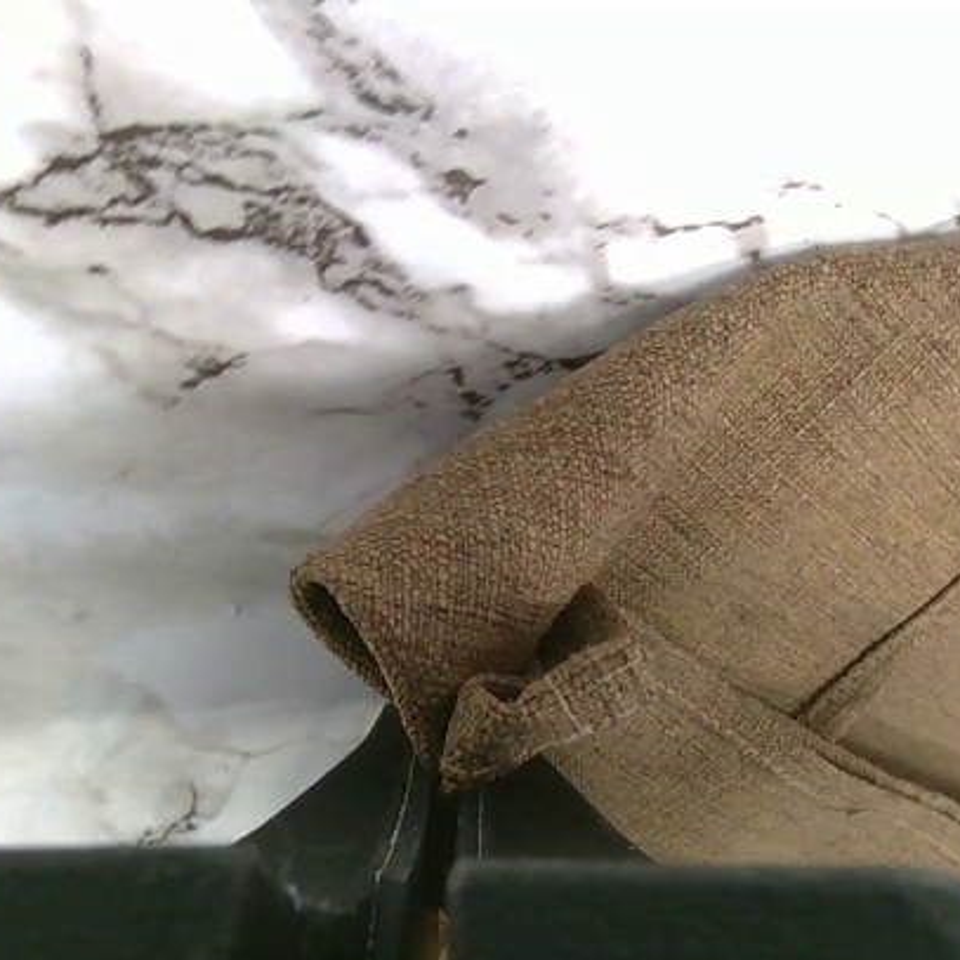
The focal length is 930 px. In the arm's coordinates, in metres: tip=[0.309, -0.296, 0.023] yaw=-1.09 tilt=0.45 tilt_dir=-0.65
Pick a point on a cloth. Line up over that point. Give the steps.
Cloth: at (843, 576)
Where the gripper would land: (451, 674)
Error right in the image ≈ 0.076 m
Error up in the image ≈ 0.000 m
Image right, in the arm's axes = (cos(yaw), sin(yaw)) = (cos(-1.09), sin(-1.09)) = (0.462, -0.887)
Image up, in the arm's axes = (-sin(yaw), cos(yaw)) = (0.887, 0.462)
Move = error right · image right + error up · image up = 0.076 · (0.462, -0.887) + 0.000 · (0.887, 0.462) = (0.035, -0.067) m
Goal = tip + move = (0.309, -0.296) + (0.035, -0.067) = (0.344, -0.363) m
Distance to move = √(0.035² + (-0.067)²) = 0.076 m
Lined up before the move (within 0.02 m)? 0.076 ≥ 0.02, so no
